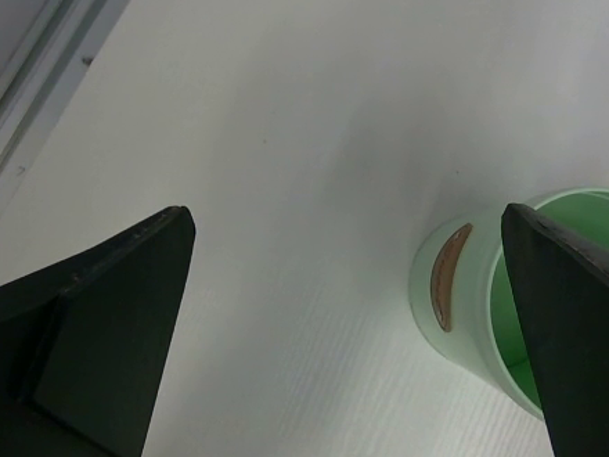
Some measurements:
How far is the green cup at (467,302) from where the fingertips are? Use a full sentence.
Measured at the fingertips, my distance to the green cup at (467,302) is 12.3cm.
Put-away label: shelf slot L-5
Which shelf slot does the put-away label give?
Shelf slot L-5
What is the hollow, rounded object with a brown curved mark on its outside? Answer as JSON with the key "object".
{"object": "cup"}
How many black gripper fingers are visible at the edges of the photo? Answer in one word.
Two
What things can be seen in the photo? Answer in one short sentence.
A green cup with a brown mark on a pale surface, and two black gripper fingers.
